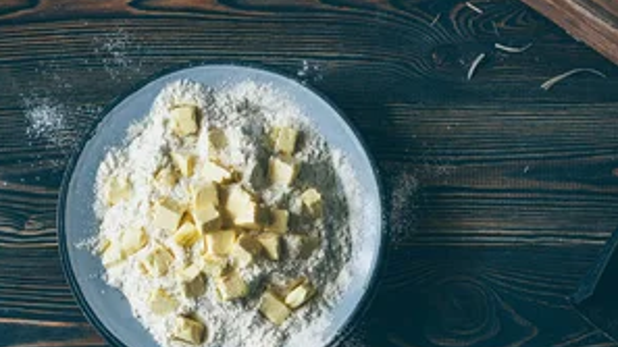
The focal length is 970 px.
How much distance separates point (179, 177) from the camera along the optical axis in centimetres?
123

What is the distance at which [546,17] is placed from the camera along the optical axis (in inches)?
53.9

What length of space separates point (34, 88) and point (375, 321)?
571mm

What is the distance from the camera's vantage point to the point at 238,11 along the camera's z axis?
137cm

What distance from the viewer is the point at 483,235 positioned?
52.9 inches

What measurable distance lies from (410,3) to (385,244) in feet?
1.17

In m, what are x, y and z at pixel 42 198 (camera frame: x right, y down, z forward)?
(-0.37, 0.03, 1.33)

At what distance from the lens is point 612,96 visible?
1.37m

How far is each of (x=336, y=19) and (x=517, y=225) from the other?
1.24 ft

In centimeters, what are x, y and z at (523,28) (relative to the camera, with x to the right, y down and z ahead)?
(30, -20, 137)

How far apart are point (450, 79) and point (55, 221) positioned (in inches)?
22.9

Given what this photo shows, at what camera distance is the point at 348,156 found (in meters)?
1.27

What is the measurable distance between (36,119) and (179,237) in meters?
0.30

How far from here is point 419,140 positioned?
136cm

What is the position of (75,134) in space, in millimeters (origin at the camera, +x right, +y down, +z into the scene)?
(-324, -55, 1336)

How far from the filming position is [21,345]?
1303 millimetres

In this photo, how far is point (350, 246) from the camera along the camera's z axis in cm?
126

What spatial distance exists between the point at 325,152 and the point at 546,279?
1.15 ft
